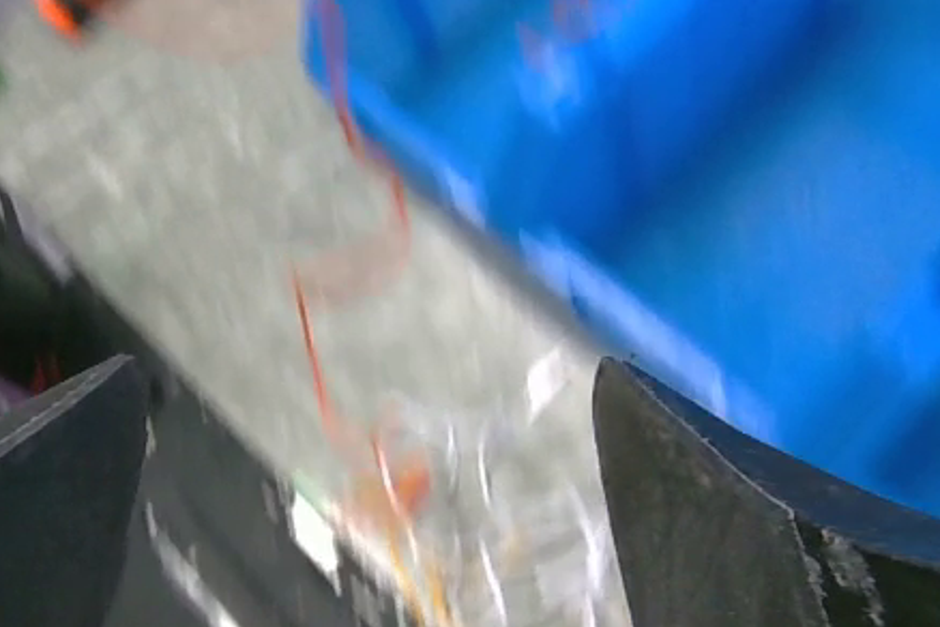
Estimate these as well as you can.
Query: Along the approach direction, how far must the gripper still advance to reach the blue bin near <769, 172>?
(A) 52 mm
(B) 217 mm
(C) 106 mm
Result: B
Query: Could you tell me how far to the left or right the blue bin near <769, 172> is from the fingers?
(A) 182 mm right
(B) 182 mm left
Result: A
